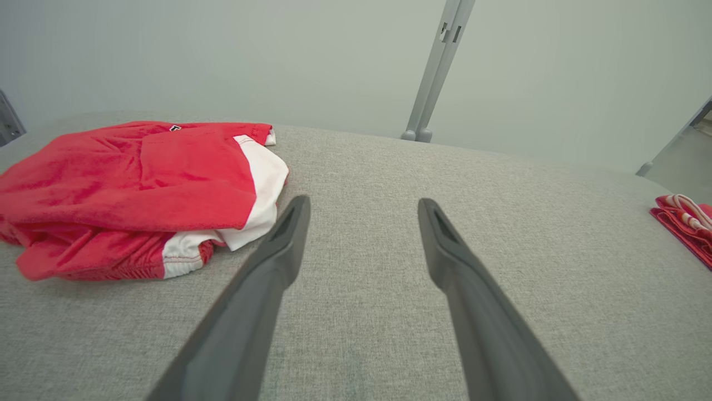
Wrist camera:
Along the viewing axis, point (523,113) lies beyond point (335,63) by 0.146 m.
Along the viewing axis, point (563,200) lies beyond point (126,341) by 0.193 m.
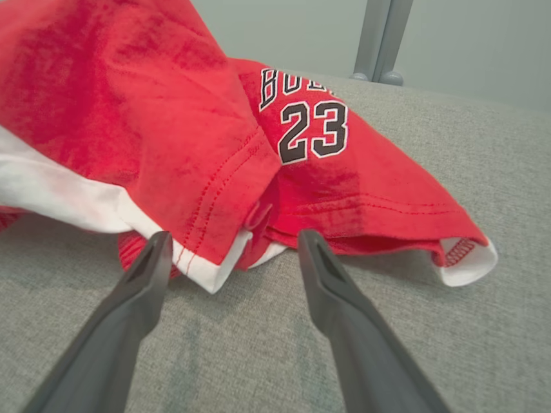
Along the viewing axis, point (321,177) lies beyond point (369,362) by 0.085 m.
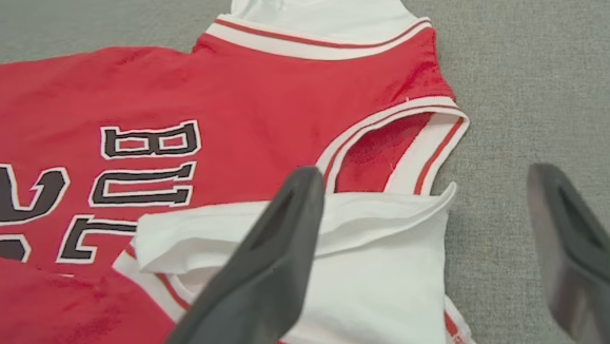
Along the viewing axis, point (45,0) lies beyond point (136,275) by 0.302 m.
